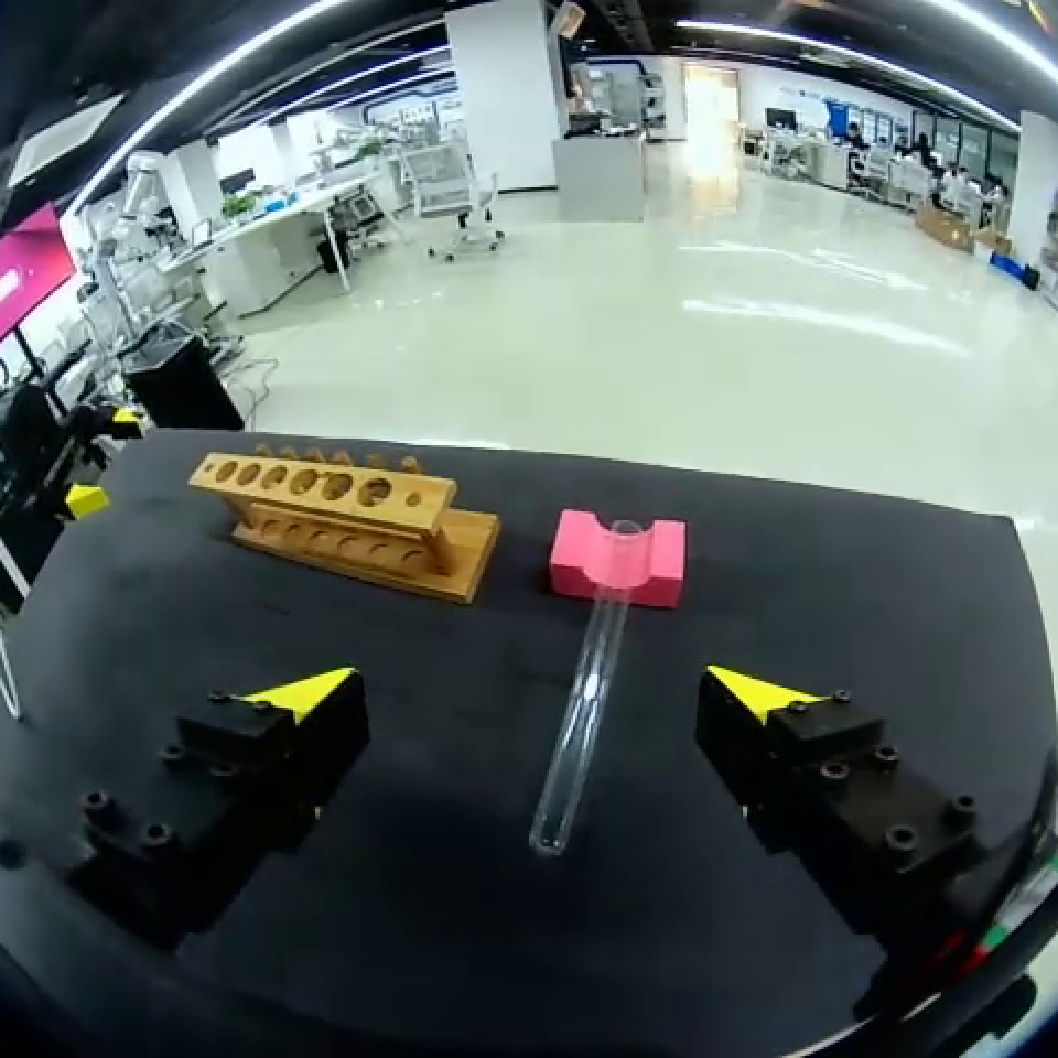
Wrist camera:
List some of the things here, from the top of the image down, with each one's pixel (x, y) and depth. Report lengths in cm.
- white office chair: [779, 146], 397.6 cm
- white office chair: [444, 179], 257.8 cm
- white desk: [600, 179], 295.0 cm
- white desk: [254, 263], 279.5 cm
- wooden test tube rack: [386, 527], 25.2 cm
- pink block: [585, 556], 27.7 cm
- clear glass test tube: [565, 781], 22.4 cm

